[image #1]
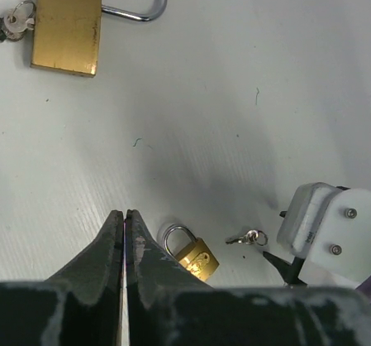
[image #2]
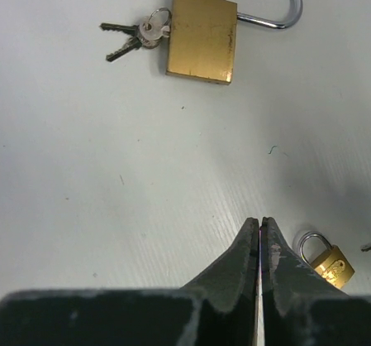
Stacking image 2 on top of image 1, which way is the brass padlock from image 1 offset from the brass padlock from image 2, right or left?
Left.
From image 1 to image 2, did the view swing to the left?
Yes.
